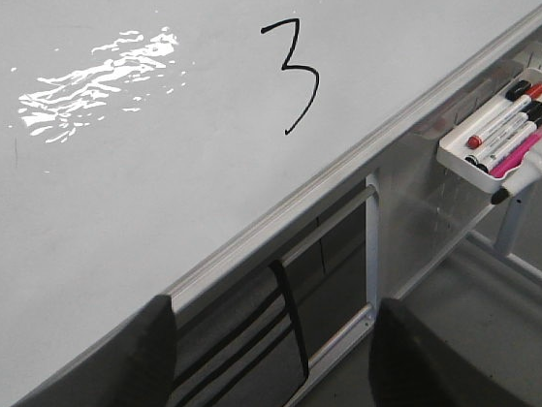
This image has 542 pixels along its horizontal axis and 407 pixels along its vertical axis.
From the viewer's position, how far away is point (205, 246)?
0.34 metres

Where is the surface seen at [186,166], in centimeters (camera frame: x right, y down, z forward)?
(-5.7, -2.5, 32.6)

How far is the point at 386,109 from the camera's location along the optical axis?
0.40 metres

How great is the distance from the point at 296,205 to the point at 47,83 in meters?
0.19

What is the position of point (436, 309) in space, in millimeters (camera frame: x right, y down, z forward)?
(409, 261, 1186)

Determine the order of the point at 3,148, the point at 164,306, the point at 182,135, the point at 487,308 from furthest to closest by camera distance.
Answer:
1. the point at 487,308
2. the point at 182,135
3. the point at 3,148
4. the point at 164,306

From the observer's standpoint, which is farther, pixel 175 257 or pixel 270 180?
pixel 270 180

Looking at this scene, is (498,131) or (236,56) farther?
(498,131)

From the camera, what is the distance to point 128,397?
0.267ft

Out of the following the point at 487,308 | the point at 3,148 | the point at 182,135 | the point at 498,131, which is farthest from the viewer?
the point at 487,308

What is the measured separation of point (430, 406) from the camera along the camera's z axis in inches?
3.15

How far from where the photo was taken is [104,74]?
0.971 feet

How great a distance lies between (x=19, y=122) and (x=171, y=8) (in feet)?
0.39

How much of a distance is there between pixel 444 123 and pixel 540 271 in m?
0.79

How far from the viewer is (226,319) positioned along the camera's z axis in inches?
17.56

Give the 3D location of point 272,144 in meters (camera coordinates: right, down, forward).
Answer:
(0.001, -0.044, 0.355)

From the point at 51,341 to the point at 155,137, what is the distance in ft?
0.47

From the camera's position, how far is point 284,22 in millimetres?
348

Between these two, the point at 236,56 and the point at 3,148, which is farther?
the point at 236,56

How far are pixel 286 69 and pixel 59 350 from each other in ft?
0.80

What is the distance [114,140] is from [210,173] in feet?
0.22

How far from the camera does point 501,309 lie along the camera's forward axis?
1164mm

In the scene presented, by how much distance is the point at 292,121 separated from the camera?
1.183 ft
